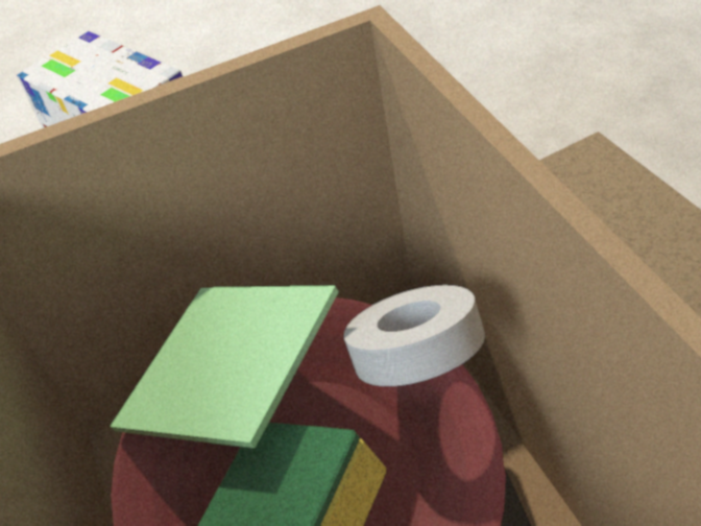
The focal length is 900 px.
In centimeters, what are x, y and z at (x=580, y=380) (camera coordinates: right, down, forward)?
(10.6, 5.4, 41.3)

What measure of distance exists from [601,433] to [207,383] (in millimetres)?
185

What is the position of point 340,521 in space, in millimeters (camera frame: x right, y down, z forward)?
(-4, 108, 379)

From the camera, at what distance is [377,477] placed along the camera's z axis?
0.400 metres

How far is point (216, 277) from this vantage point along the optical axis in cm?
55.6

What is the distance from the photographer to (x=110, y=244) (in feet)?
1.668

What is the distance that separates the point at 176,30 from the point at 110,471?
0.532m

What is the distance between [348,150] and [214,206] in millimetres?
86

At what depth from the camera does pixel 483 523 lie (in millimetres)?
419

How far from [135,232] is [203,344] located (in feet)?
0.319

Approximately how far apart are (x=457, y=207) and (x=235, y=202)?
13.3 centimetres

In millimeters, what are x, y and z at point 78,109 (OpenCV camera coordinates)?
(-171, -97, 577)

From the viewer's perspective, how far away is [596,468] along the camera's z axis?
439mm

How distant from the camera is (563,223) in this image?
0.362 metres

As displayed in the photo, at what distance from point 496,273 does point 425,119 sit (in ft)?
0.289

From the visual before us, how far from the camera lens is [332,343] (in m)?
0.476

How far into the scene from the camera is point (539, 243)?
1.290 feet

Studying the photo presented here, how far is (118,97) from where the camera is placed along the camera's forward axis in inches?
22.63
